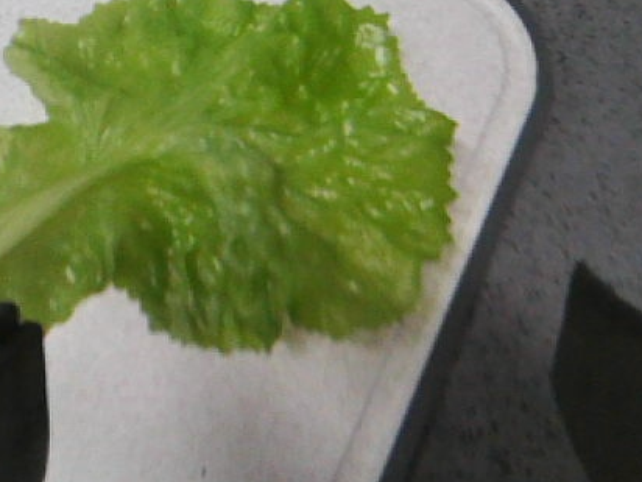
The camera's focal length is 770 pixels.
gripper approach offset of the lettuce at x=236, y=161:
8.5cm
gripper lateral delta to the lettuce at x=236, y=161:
1.6cm left
